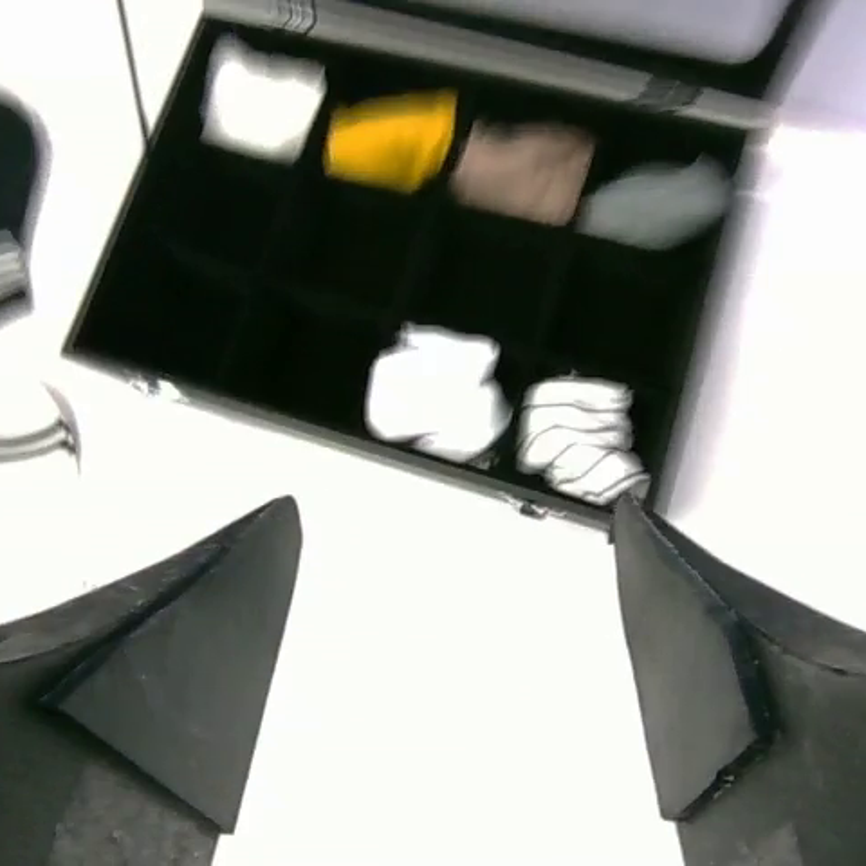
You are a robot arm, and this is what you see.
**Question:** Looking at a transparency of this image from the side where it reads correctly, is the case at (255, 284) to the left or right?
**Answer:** Left.

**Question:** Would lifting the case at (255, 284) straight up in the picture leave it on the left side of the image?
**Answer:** Yes.

